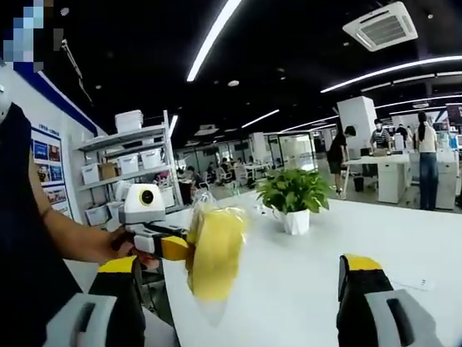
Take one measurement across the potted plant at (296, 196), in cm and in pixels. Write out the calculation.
Real span ≈ 25.1 cm
Edges: (279, 211), (320, 177)
Span in pixels = √((320 − 279)² + (211 − 177)²) = 53 px
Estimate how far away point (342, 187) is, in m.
3.470
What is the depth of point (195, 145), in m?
5.582
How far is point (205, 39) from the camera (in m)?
1.568
